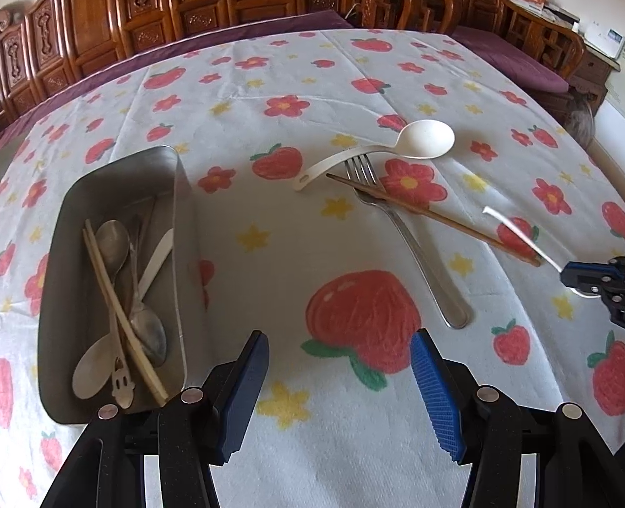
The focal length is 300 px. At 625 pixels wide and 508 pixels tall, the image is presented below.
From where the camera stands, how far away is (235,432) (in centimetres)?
7.5

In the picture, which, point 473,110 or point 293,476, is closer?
point 293,476

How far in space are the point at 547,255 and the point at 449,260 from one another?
110mm

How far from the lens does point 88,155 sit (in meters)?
0.319

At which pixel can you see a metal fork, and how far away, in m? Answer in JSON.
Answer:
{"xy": [420, 260], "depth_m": 0.222}

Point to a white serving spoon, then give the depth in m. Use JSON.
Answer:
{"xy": [425, 139], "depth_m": 0.283}

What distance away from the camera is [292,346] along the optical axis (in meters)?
0.192

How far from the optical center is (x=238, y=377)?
0.288 feet

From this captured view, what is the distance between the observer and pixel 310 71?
0.392 metres

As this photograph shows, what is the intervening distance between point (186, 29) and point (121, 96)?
76.5 cm

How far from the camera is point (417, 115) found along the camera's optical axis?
1.083ft

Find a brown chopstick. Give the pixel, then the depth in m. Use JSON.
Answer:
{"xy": [435, 216], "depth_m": 0.239}

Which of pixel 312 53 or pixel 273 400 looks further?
pixel 312 53

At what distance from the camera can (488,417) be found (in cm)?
6.1

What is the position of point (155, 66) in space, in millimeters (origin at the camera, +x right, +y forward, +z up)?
(-326, 466, 376)

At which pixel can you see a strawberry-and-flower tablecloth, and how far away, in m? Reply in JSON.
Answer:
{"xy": [292, 87], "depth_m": 0.364}

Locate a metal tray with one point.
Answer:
(63, 230)

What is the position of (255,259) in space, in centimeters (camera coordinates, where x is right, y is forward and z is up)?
(-4.4, 22.7, -0.4)

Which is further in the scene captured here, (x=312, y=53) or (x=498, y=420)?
(x=312, y=53)

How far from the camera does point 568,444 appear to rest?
0.142ft

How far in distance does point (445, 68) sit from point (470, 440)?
558mm

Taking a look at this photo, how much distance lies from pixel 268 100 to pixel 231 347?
11.75 inches

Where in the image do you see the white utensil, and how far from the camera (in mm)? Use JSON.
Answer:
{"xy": [514, 228], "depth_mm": 235}
